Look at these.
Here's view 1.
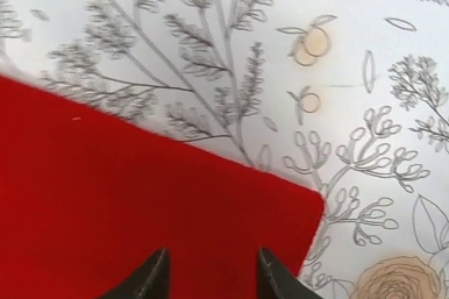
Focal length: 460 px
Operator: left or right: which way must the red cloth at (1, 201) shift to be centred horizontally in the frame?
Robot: right
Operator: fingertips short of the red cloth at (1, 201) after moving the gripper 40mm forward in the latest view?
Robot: no
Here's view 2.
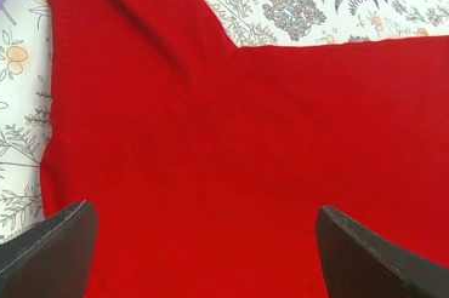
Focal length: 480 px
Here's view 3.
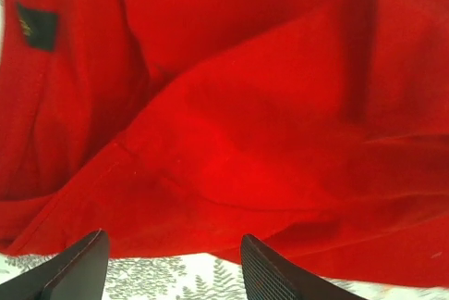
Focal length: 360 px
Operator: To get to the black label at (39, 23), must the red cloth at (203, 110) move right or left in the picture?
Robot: left
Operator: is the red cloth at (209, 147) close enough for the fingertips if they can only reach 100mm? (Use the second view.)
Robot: no
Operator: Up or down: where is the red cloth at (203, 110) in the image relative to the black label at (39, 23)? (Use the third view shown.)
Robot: down
